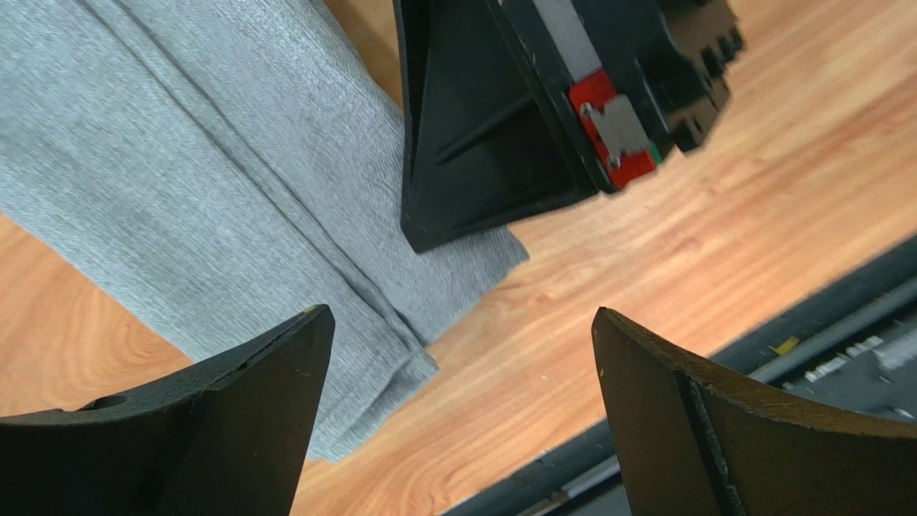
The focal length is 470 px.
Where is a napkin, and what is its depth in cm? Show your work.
Position in the image: (215, 183)
Endpoints: (123, 305), (342, 30)
Size in the image = √((342 − 123)² + (305 − 30)²) = 352 px
Real size ≈ 15.0 cm
Distance from the camera = focal length × real size ÷ size in the image = 470 × 15.0 ÷ 352 = 20.0 cm
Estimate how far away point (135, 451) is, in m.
0.06
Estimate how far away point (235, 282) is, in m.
0.21
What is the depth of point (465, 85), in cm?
11.8
